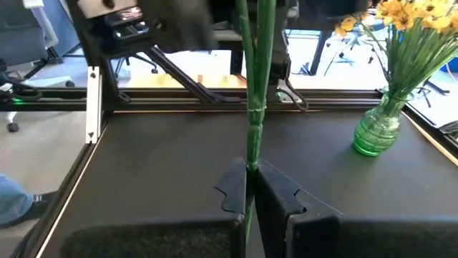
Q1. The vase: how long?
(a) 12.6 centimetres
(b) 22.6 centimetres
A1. (a) 12.6 centimetres

